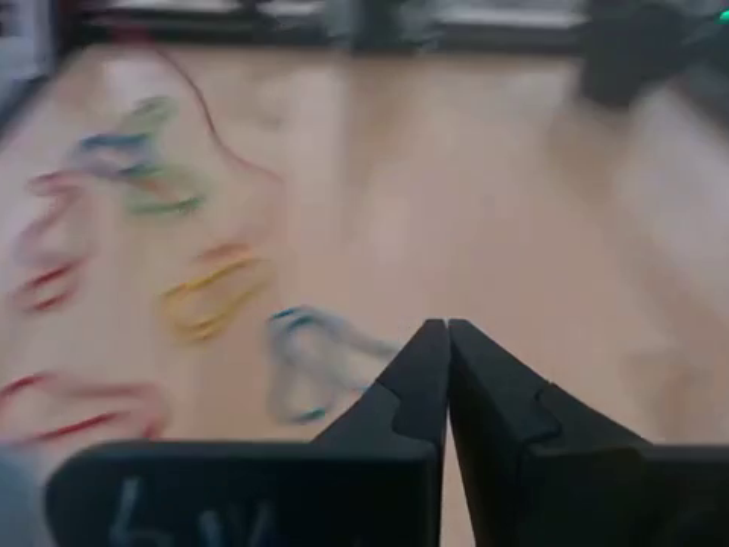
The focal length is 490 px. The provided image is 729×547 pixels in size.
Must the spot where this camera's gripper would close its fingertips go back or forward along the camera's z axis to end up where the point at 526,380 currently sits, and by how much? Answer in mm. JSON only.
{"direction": "back", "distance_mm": 29}

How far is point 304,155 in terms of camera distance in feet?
1.426

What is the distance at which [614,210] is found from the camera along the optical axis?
1.317ft

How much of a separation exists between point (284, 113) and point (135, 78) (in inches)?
6.75

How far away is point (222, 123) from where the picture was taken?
46.7 cm

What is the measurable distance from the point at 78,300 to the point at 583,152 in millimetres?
443

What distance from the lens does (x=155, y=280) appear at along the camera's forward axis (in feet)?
1.033

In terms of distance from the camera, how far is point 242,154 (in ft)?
1.412

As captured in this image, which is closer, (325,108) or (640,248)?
(640,248)

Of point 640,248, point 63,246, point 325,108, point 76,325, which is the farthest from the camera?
point 325,108

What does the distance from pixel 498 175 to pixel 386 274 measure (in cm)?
17.1

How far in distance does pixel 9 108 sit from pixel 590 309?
0.520m

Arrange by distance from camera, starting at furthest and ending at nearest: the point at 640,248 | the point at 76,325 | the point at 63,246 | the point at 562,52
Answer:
the point at 562,52
the point at 640,248
the point at 63,246
the point at 76,325

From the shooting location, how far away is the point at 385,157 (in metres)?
0.441

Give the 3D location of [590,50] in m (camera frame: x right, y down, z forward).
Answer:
(0.249, -0.245, 0.523)

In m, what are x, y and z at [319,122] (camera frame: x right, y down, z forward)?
(-0.043, -0.147, 0.482)

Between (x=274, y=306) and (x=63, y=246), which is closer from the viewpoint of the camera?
(x=274, y=306)

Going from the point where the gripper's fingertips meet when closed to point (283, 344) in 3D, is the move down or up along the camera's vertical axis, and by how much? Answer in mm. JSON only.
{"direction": "down", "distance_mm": 22}

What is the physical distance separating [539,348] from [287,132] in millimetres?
303

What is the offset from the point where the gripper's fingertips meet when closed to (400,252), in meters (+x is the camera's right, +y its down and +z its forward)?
(0.008, -0.032, 0.238)

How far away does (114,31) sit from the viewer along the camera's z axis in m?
0.588

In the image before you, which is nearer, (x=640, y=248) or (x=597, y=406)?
(x=597, y=406)

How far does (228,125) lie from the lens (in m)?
0.465

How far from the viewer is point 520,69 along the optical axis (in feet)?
2.059

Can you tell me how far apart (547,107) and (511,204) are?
21.7cm

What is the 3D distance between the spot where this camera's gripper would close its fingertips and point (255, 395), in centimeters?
17.2

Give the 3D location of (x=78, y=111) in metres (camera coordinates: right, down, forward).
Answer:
(-0.263, -0.149, 0.469)
